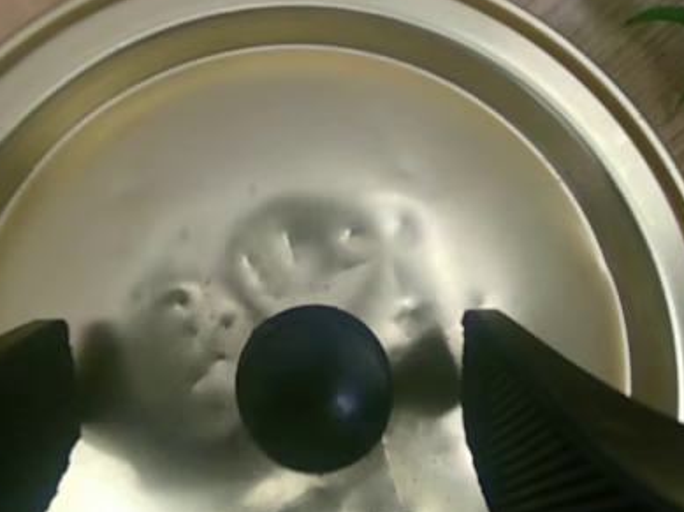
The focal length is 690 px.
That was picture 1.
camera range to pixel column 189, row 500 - 5in
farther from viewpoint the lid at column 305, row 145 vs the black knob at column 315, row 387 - The lid
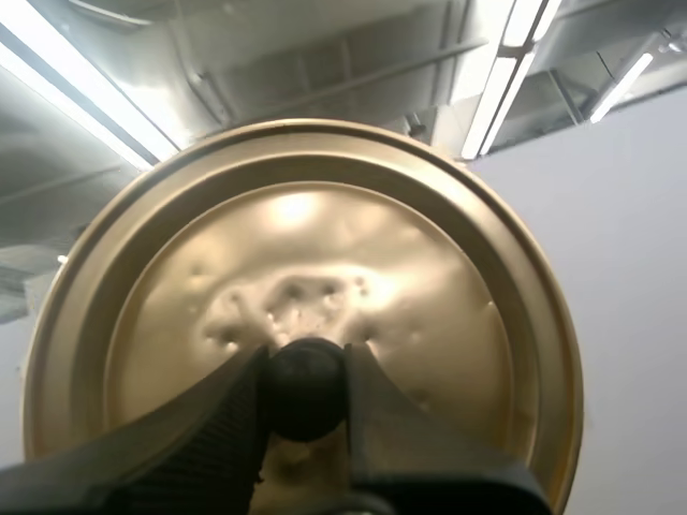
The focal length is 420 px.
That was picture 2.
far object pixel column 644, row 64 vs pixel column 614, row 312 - Pixel column 644, row 64
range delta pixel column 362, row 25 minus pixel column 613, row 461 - 49in
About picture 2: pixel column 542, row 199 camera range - 18in
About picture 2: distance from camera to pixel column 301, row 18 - 63in
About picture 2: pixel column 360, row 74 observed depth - 75in
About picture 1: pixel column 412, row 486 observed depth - 5in
